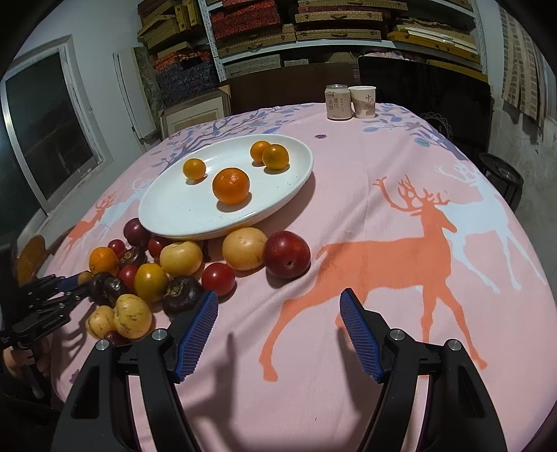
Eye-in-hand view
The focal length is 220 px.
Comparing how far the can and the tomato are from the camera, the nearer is the tomato.
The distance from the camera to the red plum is 162 mm.
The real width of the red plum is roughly 40 mm.
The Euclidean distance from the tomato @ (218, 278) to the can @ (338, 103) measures 482 mm.
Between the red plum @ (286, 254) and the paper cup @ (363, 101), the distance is 473 mm.
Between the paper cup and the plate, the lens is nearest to the plate.
